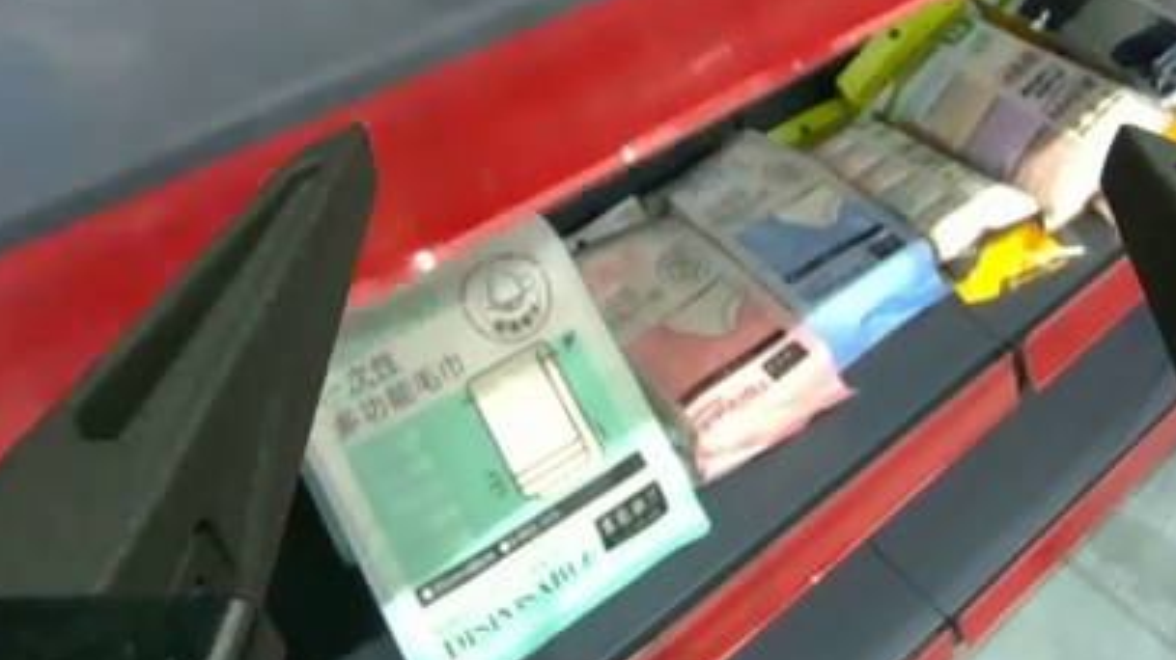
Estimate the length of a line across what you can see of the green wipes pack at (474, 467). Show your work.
Real span ≈ 18.1 cm
Edges: (340, 540), (636, 380)
Span in the image = √((636 − 340)² + (540 − 380)²) = 336 px
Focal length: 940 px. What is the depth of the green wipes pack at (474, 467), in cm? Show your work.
Distance = focal length × real span / span in the image = 940 × 18.1 / 336 = 50.6 cm
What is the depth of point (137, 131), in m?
0.189
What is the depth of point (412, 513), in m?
0.501
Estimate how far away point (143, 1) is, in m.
0.227
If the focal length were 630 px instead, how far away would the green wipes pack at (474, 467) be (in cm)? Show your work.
Distance = focal length × real span / span in the image = 630 × 18.1 / 336 = 33.9 cm
